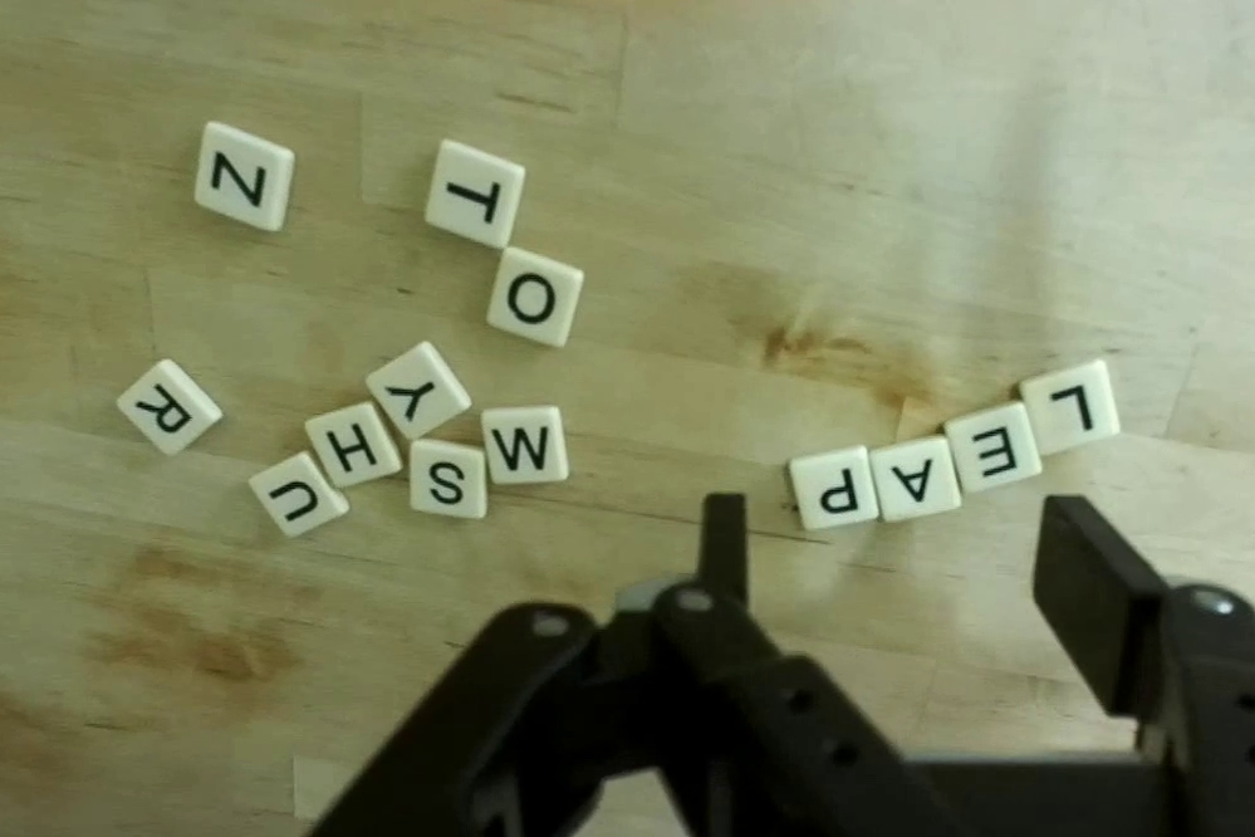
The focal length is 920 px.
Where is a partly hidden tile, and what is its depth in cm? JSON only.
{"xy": [354, 448], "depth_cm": 22.7}
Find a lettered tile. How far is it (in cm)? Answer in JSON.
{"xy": [248, 165], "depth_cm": 20.3}
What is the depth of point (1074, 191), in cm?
19.6
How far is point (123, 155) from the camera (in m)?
0.21
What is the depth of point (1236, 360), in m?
0.21
